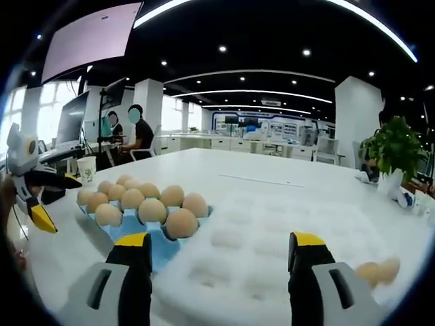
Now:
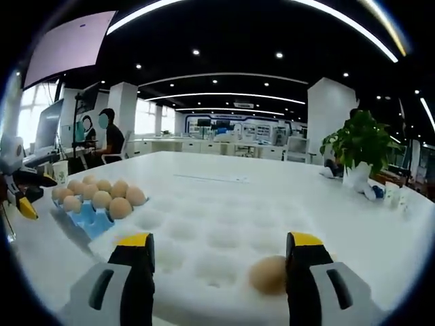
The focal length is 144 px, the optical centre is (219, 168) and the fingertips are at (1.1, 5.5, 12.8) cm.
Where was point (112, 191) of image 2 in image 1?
[163, 198]
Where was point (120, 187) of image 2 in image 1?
[173, 192]
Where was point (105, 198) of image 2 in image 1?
[156, 208]
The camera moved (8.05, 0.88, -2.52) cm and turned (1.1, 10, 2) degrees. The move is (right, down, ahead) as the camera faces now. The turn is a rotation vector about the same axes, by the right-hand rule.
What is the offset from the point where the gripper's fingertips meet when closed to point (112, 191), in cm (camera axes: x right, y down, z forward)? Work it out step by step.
Match in image 1: (163, 198)
Lens distortion: too large to triangulate
Estimated depth ≈ 21.7 cm
Right of the camera ≈ -20.6 cm
Down from the camera ≈ 4.5 cm
From the fingertips = (right, down, depth) - fingertips = (-20.6, 4.5, 21.7) - (1.1, 5.5, 12.8) = (-21.7, -1.0, 8.9) cm
Would closing now pinch that exact spot? no
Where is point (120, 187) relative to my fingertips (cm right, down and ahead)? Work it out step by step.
Match in image 1: (173, 192)
Lens distortion: too large to triangulate
Estimated depth ≈ 22.6 cm
Right of the camera ≈ -19.0 cm
Down from the camera ≈ 3.6 cm
From the fingertips = (right, down, depth) - fingertips = (-19.0, 3.6, 22.6) - (1.1, 5.5, 12.8) = (-20.1, -1.9, 9.8) cm
Would closing now pinch that exact spot? no
